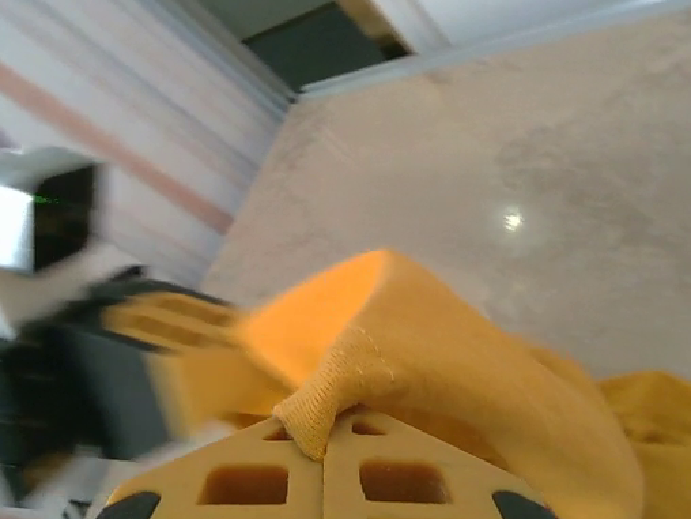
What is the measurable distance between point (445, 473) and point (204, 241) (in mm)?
854

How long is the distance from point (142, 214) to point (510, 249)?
0.57m

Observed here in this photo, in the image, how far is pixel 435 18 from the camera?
74.8 centimetres

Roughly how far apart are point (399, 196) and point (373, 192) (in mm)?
46

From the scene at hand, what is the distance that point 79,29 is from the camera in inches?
28.60

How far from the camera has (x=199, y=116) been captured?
860mm

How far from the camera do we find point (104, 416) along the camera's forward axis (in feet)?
0.69

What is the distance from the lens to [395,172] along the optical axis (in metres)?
0.64

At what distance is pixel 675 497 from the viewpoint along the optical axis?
11.86 inches

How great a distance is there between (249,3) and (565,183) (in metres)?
3.20

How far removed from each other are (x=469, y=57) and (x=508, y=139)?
0.531 feet

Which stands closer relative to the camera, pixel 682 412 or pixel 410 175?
pixel 682 412

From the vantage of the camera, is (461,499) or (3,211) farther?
(3,211)

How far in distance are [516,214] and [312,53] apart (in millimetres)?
2597

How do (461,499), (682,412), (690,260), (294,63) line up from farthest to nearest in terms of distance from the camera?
(294,63) > (690,260) > (682,412) > (461,499)

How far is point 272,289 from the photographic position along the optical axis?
68.6cm

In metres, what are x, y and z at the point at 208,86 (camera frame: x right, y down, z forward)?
(-0.226, -0.286, 0.864)

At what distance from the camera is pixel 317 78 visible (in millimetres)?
2649

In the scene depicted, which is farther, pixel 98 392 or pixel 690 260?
pixel 690 260

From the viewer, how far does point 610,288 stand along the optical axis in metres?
0.41

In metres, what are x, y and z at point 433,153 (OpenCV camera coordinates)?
(0.099, -0.120, 0.607)

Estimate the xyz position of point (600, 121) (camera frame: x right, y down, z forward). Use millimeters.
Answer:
(226, -122, 478)

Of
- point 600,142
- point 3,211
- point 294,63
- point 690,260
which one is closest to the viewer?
point 3,211
